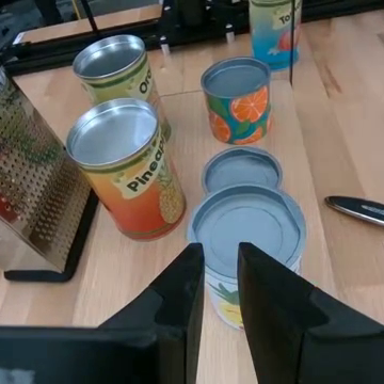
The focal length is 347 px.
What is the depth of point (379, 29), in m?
0.50
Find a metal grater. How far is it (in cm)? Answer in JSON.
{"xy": [18, 164], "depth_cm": 29.3}
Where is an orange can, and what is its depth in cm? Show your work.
Location: (236, 98)
Opposite edges: (206, 100), (269, 100)
Span in the image = 269 - 206 = 63 px
Actual span ~ 5.8 cm
Depth = focal length * actual span / span in the image = 347 * 5.8 / 63 = 31.9 cm
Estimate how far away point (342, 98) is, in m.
0.42
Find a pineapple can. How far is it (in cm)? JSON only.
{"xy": [122, 163], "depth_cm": 22.5}
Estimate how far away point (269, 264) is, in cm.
8.8
